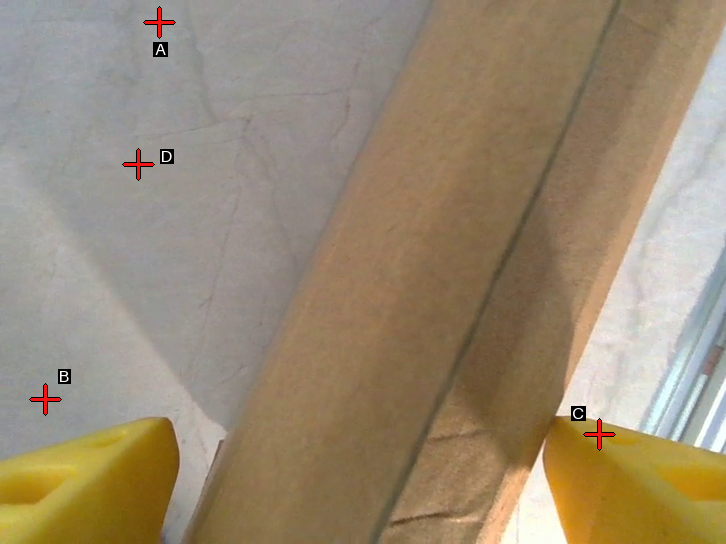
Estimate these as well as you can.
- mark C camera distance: 79mm
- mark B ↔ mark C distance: 252mm
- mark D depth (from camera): 230mm
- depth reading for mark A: 231mm
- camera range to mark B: 225mm
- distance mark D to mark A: 76mm
